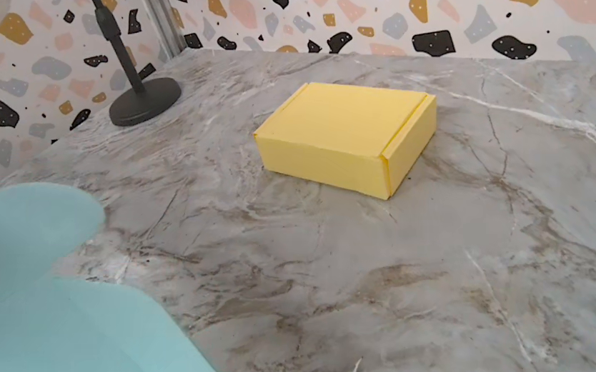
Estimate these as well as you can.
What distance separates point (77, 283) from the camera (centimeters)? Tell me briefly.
Point (77, 283) is at a depth of 19.4 centimeters.
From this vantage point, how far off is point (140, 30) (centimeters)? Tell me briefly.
From the viewpoint of this photo, point (140, 30) is 88.8 centimeters away.
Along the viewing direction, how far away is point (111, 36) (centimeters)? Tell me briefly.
The z-distance from the camera to point (111, 36) is 68.2 centimeters.
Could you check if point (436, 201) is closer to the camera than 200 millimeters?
nope
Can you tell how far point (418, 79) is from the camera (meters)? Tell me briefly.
The range from the camera to point (418, 79) is 0.570 meters.
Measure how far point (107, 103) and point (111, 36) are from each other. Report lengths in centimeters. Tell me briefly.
Point (111, 36) lies at a distance from point (107, 103) of about 21.1 centimeters.
